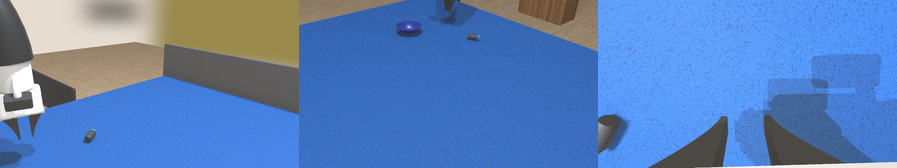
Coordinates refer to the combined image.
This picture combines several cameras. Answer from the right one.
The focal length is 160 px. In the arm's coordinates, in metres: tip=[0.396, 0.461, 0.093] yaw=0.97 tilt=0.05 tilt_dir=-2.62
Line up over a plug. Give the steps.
Plug: pixel (606, 130)
Spot straight below the gripper: (748, 96)
Offset right in the picture ≈ -0.132 m
Offset up in the picture ≈ -0.027 m
Picture right, in the arm's axes = (cos(yaw), sin(yaw)) = (cos(0.97), sin(0.97)) = (0.565, 0.825)
Picture up, in the arm's axes = (-sin(yaw), cos(yaw)) = (-0.825, 0.565)
Move = offset right × picture right + offset up × picture up = -0.132 × (0.565, 0.825) + (-0.027) × (-0.825, 0.565) = (-0.052, -0.124) m
Goal = tip + move = (0.396, 0.461) + (-0.052, -0.124) = (0.344, 0.337) m
Length of the move = √((-0.052)² + (-0.124)²) = 0.134 m
Already lined up (within 0.02 m)? 0.134 ≥ 0.02, so no
